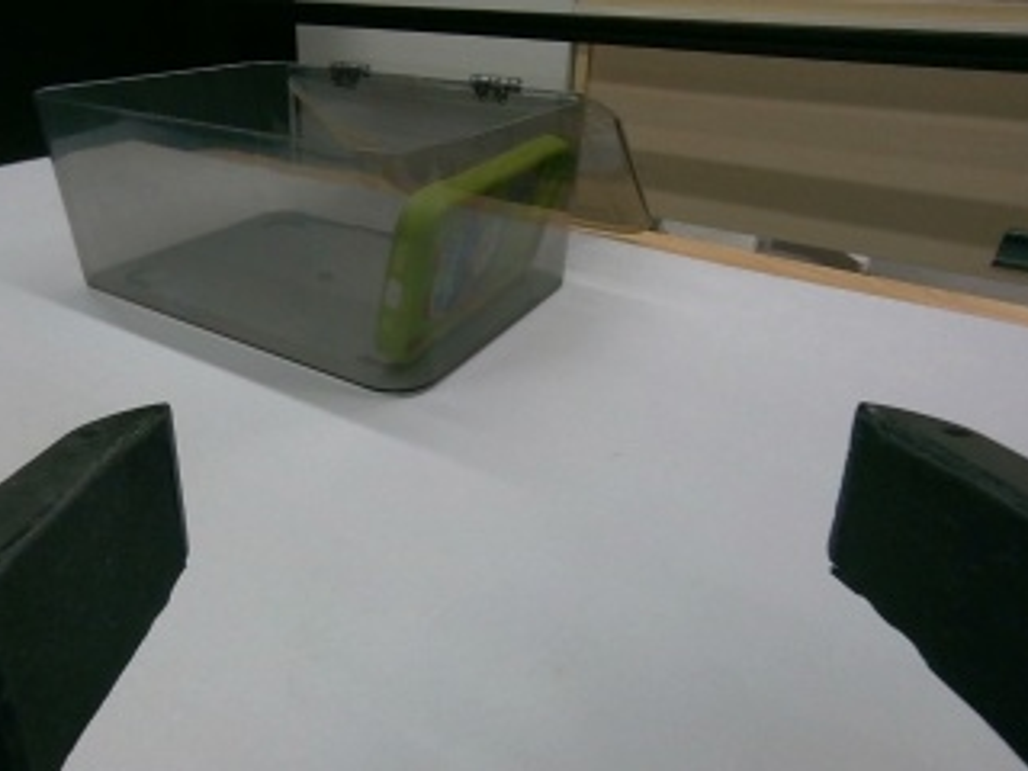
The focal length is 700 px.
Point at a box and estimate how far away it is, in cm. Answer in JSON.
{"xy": [316, 207], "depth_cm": 26.0}
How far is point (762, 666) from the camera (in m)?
0.177
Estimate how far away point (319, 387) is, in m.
0.292
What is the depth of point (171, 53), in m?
1.502
